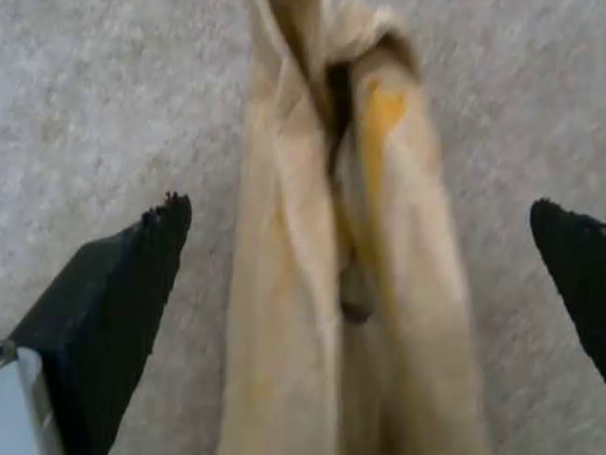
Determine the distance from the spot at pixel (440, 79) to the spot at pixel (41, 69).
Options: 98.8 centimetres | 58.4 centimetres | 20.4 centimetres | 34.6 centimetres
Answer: 20.4 centimetres
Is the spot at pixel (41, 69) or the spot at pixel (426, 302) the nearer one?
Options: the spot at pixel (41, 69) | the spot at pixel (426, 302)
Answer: the spot at pixel (426, 302)
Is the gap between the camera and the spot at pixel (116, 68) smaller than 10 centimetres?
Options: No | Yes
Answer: No
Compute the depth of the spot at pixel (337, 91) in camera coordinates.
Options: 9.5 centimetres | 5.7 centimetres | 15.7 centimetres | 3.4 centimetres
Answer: 15.7 centimetres
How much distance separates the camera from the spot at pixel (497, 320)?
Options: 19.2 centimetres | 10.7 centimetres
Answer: 19.2 centimetres
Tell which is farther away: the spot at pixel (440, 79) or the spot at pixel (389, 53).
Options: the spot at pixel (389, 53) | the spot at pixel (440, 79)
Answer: the spot at pixel (440, 79)
